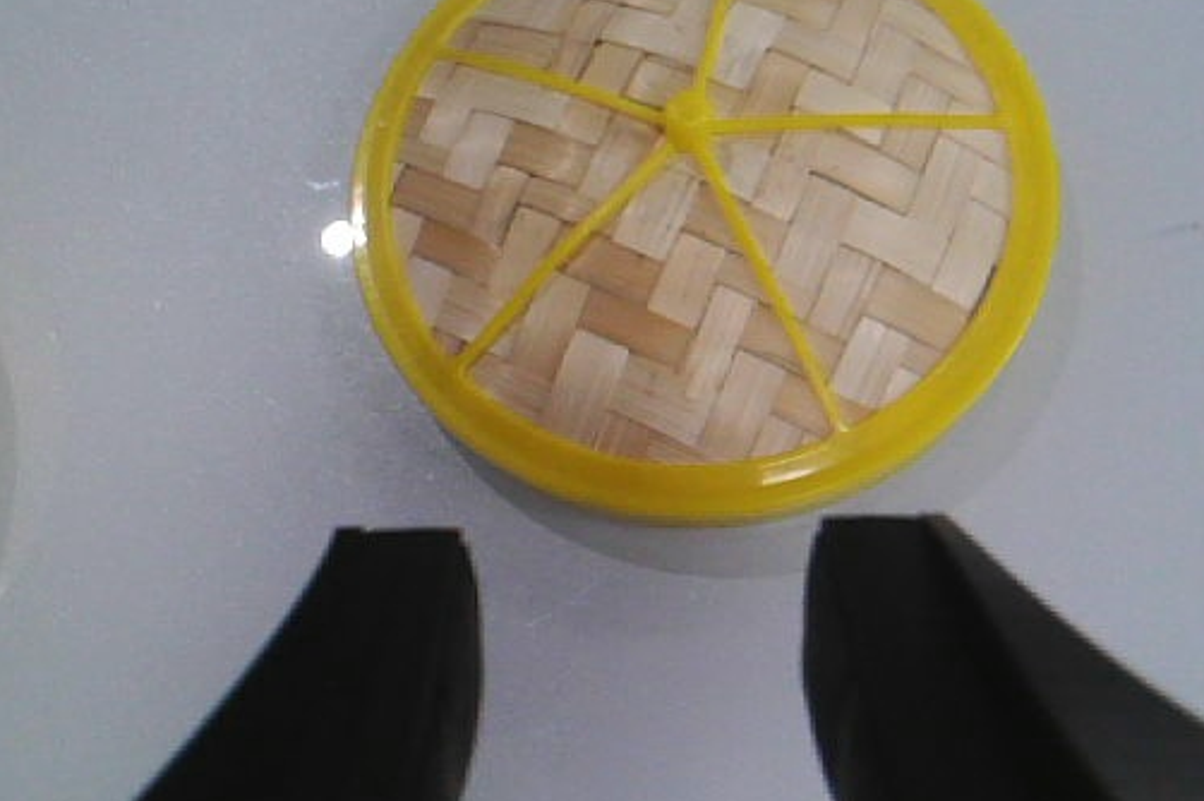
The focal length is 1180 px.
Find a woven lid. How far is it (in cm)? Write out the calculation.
Position in the image: (706, 171)
Edges: (356, 209), (1054, 209)
Size in pixels = 1054 - 356 = 698 px
Real size ≈ 21.9 cm
Distance from the camera = focal length × real size / size in pixels = 1180 × 21.9 / 698 = 37.0 cm
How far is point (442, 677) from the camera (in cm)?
9.1
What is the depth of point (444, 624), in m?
0.095
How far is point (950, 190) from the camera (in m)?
0.360
